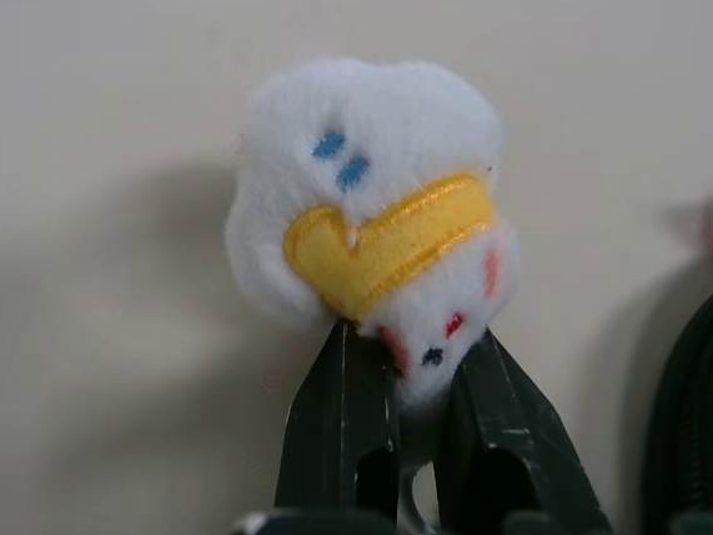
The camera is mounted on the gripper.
Find a small white plush charm. Give the pixel, then the depth in cm. [373, 213], 7 cm
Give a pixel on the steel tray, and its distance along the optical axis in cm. I don't see a steel tray.
